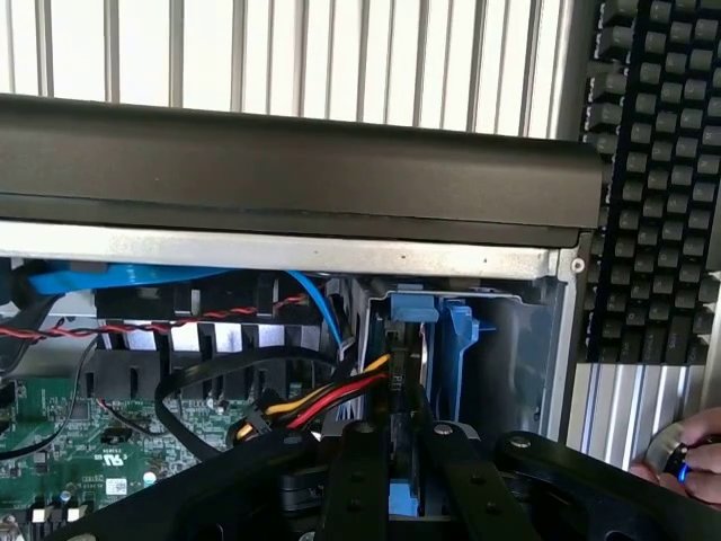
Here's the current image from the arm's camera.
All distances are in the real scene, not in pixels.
The distance separating the spot at pixel 243,26 and the spot at pixel 171,521 is roughly 305 mm.
The distance separating the spot at pixel 62,108 and the spot at pixel 343,464 is roughly 130 mm.
The distance separating the spot at pixel 23,184 and the spot at pixel 252,83 is roughly 200 mm.
